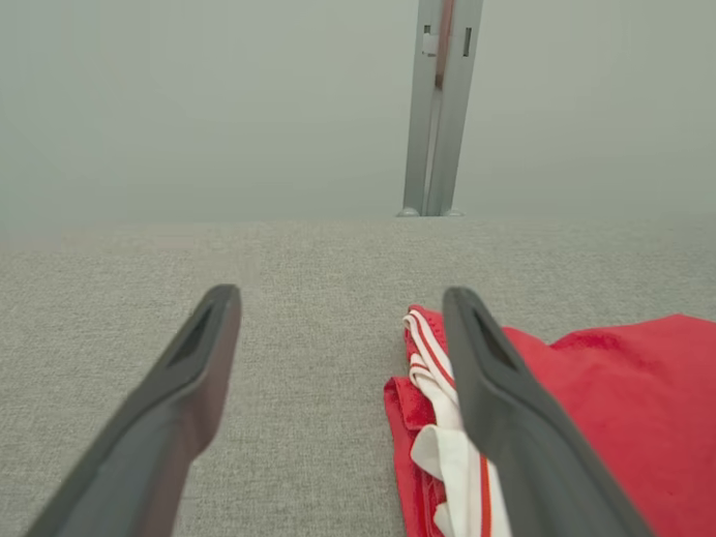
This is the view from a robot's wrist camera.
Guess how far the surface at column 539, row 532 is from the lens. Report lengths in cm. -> 6.6 centimeters.
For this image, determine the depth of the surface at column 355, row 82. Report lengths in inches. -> 27.7 inches.
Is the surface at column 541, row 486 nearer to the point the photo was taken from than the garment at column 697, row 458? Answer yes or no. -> Yes.
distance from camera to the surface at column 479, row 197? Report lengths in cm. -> 80.3 centimeters.
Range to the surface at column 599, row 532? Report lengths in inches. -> 2.4 inches.
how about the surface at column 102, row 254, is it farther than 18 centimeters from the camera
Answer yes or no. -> Yes.
